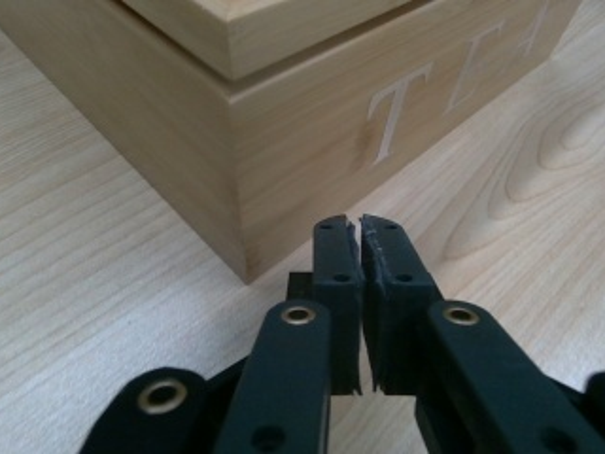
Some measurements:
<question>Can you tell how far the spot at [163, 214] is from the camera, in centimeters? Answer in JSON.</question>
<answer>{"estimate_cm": 15.3}</answer>
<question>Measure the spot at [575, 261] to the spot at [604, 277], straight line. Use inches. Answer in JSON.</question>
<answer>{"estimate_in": 0.4}</answer>
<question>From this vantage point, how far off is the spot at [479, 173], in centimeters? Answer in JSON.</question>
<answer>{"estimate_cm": 17.7}</answer>
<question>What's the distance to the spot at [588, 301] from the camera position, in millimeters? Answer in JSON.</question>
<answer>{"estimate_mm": 143}</answer>
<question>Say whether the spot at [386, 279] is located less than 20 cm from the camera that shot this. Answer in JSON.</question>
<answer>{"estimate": true}</answer>
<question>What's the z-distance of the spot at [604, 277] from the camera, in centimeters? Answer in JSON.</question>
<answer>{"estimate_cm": 15.0}</answer>
